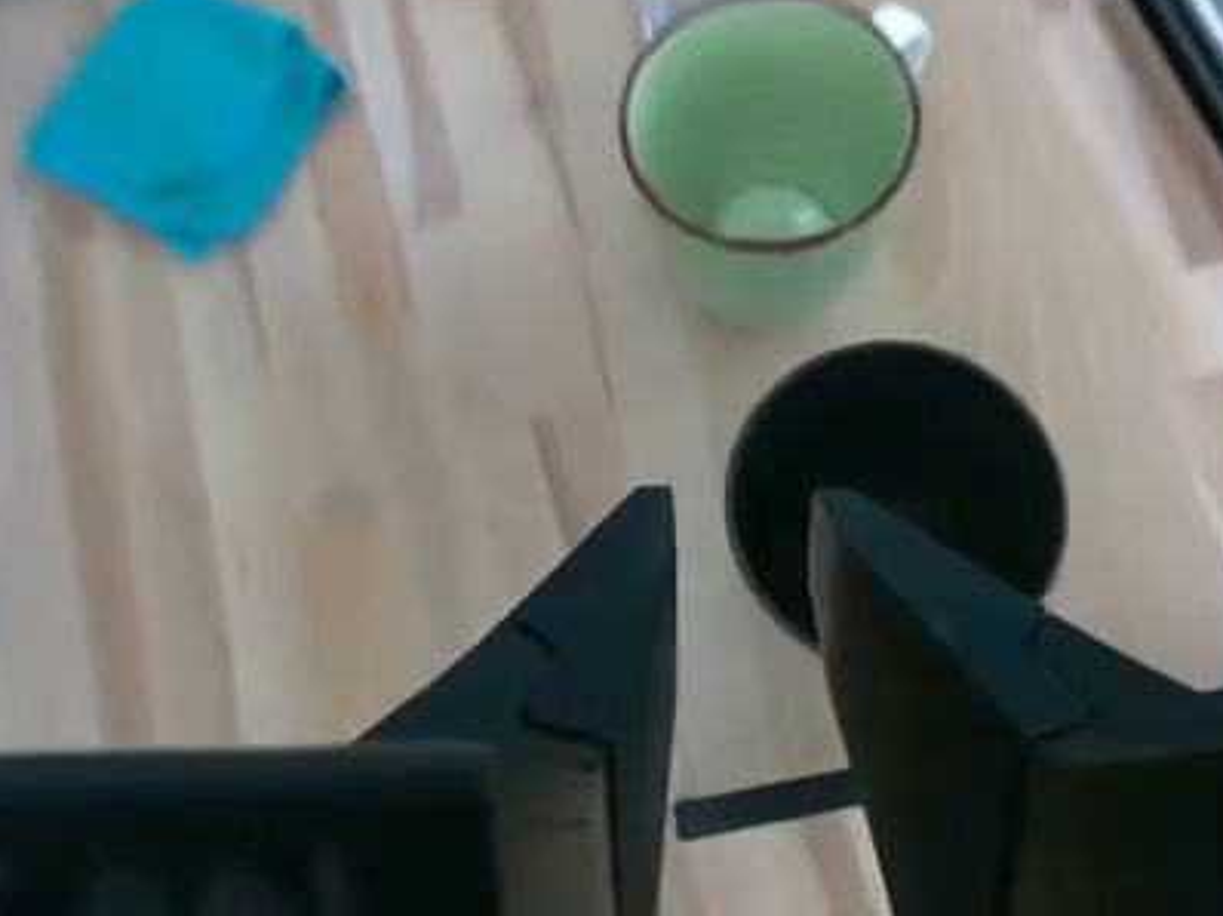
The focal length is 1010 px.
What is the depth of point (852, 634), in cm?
9.3
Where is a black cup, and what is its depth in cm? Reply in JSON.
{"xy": [892, 422], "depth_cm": 25.6}
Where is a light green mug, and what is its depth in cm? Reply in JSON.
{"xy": [769, 96], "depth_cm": 33.2}
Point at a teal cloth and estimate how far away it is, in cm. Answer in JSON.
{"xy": [179, 118], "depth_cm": 59.9}
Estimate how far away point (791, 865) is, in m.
0.45
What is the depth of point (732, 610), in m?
0.35
